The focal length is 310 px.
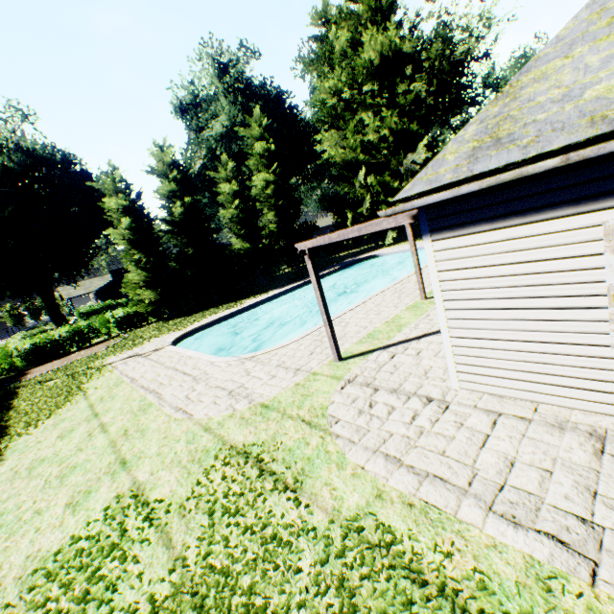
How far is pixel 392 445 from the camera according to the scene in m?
4.63

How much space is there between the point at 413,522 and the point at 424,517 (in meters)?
0.13

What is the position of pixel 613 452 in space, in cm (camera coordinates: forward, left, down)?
(355, -354, 168)

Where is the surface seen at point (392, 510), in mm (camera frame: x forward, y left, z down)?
(3629, -1015, 2410)

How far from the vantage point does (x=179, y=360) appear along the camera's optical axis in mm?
12508

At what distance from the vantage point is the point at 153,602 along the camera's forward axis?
3318mm

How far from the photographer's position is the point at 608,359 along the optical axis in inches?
151

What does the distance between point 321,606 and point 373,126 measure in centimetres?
3225

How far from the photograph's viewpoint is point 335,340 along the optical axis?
795 centimetres

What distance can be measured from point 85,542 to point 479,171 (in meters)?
7.54

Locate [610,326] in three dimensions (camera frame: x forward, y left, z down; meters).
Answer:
(3.71, -3.66, 0.24)

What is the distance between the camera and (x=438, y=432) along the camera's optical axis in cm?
462

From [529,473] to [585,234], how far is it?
287cm

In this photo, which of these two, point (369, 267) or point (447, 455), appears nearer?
point (447, 455)

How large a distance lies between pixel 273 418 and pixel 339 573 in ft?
11.1

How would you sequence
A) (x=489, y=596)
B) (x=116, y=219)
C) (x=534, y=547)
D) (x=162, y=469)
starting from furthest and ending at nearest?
(x=116, y=219) > (x=162, y=469) > (x=534, y=547) > (x=489, y=596)

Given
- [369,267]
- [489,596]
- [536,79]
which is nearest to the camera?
[489,596]

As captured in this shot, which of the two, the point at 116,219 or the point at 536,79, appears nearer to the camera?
the point at 536,79

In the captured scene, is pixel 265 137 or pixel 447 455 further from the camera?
pixel 265 137

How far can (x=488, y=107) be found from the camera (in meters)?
4.43

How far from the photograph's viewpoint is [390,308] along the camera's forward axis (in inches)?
440

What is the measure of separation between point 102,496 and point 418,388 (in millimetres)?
6058

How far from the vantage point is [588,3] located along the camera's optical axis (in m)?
4.15
